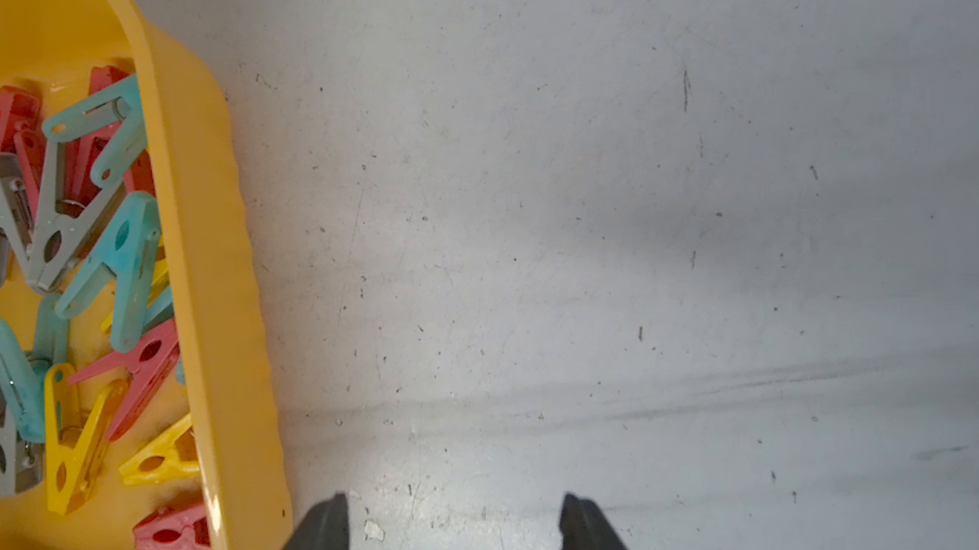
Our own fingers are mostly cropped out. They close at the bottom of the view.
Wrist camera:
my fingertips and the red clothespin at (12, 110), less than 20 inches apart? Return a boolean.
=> true
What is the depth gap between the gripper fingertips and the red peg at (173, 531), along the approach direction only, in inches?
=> I'd say 3.0 inches.
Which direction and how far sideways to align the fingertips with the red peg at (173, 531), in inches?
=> It's 4.6 inches to the left.
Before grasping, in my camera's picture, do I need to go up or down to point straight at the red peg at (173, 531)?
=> Nudge it down.
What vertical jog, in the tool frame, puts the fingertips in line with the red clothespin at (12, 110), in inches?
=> Move the gripper 1.2 inches up.
